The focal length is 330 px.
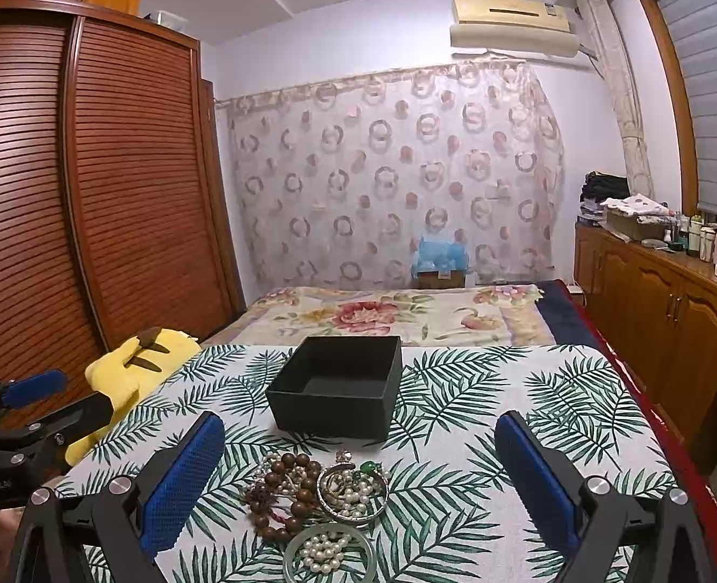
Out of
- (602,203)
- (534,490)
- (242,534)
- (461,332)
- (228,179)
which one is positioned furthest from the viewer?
(228,179)

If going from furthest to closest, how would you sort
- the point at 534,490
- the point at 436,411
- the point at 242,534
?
the point at 436,411
the point at 242,534
the point at 534,490

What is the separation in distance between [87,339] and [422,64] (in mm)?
2341

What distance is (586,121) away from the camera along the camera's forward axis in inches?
65.00

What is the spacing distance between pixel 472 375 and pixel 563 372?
0.416 feet

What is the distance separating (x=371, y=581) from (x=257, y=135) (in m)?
2.531

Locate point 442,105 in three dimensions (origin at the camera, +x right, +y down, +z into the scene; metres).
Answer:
(0.542, -1.236, 1.886)

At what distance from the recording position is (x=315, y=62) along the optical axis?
194.6cm

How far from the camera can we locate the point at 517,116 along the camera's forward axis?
1.781 meters

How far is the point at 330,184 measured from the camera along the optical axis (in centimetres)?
219.8

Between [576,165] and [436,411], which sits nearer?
[436,411]

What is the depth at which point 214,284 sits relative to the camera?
1423 mm

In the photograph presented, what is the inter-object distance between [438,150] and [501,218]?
0.603 m

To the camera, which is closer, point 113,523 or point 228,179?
point 113,523

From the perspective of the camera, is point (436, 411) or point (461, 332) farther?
point (461, 332)

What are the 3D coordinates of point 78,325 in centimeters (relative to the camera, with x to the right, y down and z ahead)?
(-84.4, 7.5, 72.9)

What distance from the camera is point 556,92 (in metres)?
1.652

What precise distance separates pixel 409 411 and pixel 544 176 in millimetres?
2098

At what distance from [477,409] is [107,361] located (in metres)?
0.789

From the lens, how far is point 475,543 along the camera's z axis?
0.609 feet

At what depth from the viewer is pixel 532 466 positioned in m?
0.075

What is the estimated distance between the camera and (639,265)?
1170mm

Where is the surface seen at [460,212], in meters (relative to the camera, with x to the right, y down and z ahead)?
(0.677, -0.538, 2.099)
